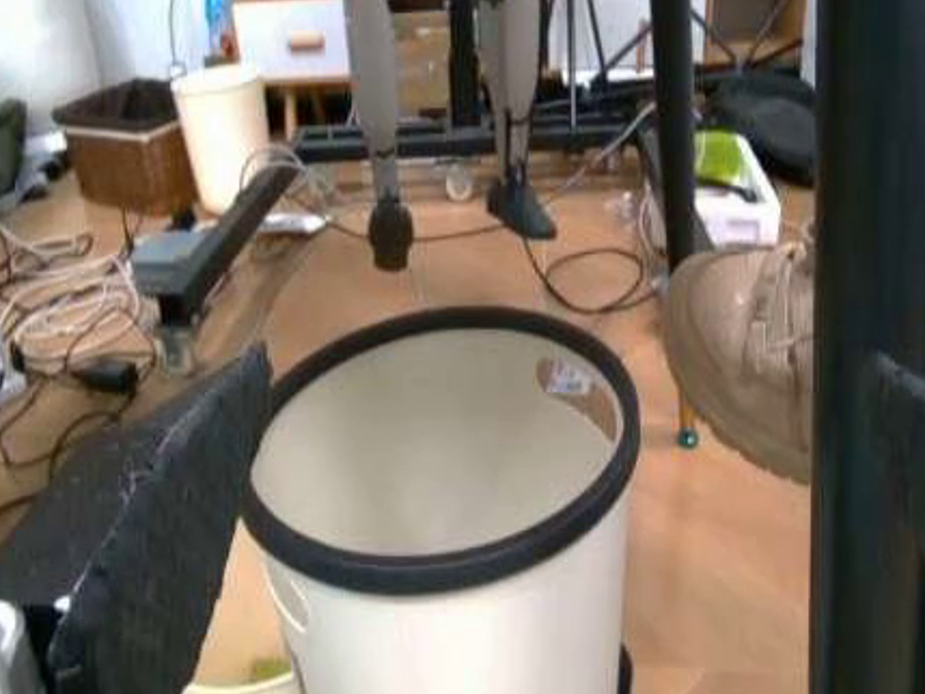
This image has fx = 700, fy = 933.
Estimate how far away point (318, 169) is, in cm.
190.9
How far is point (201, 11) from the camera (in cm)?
249.8
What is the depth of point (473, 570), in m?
0.313
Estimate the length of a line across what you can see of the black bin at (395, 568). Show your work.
Real size: about 18.7 cm
Opposite edges: (268, 568), (624, 568)
Size in pixels = 624 - 268 = 356 px
